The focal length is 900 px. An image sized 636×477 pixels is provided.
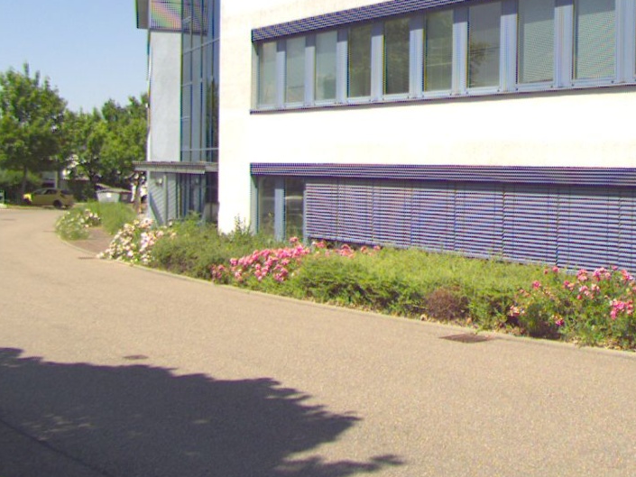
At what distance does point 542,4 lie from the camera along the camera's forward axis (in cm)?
1550

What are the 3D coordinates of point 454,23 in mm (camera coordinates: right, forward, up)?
(2583, 16525, 3886)

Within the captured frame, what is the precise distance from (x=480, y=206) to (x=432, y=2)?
154 inches

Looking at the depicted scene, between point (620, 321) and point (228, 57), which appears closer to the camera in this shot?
point (620, 321)

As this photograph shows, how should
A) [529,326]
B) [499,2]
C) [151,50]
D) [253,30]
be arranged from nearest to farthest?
[529,326] → [499,2] → [253,30] → [151,50]

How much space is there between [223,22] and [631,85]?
12883 millimetres

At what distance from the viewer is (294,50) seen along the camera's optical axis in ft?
68.8

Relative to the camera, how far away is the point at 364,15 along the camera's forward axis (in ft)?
61.1

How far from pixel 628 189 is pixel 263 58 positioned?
1157 centimetres

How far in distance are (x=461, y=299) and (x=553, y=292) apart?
1.52m

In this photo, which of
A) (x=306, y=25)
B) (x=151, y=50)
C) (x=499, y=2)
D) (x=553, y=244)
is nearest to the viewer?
(x=553, y=244)

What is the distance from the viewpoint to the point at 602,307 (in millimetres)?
9672

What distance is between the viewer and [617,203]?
13668mm

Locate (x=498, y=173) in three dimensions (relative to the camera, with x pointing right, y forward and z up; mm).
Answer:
(3219, 15595, 1113)

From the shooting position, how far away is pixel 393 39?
2025 centimetres

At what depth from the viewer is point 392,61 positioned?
2017 cm

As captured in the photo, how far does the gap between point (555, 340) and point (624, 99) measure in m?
5.38

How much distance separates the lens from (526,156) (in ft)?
49.3

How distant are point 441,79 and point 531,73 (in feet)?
7.32

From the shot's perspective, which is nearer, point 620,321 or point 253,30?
point 620,321

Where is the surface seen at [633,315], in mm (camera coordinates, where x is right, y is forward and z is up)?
(3269, 9036, -766)

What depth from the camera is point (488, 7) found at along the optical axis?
15795mm
